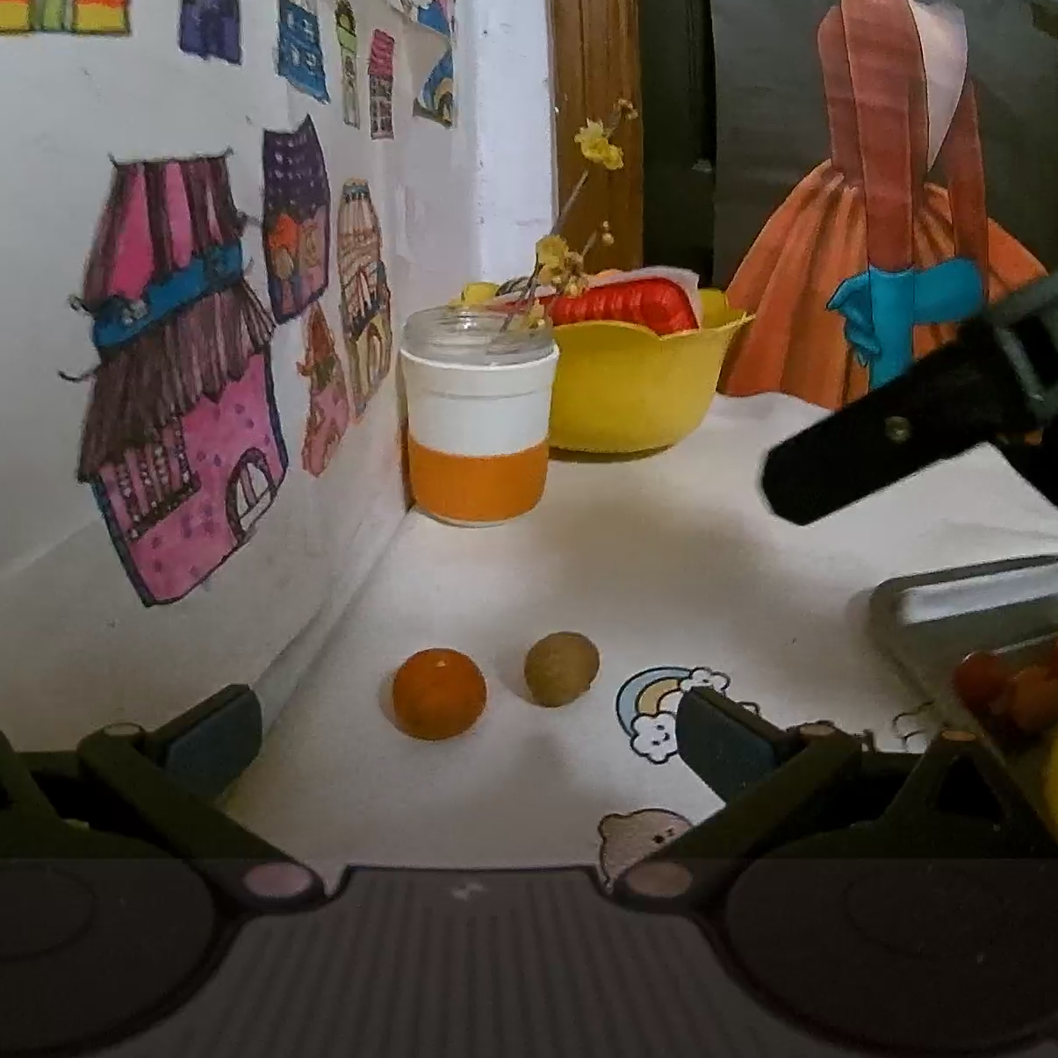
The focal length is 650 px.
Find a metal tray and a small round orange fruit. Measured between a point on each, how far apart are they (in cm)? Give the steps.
Metal tray: pixel (1011, 608), depth ≈ 25.4 cm
Small round orange fruit: pixel (441, 687), depth ≈ 21.2 cm
Offset across the image ≈ 29.7 cm
Depth offset = 25.4 - 21.2 = 4.2 cm
Total distance = √(offset across the image² + depth offset²) = √(29.7² + 4.2²) = 30.0 cm
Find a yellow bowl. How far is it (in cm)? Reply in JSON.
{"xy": [630, 390], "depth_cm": 37.8}
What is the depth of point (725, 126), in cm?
61.7
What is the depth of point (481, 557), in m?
0.33
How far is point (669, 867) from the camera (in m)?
0.06
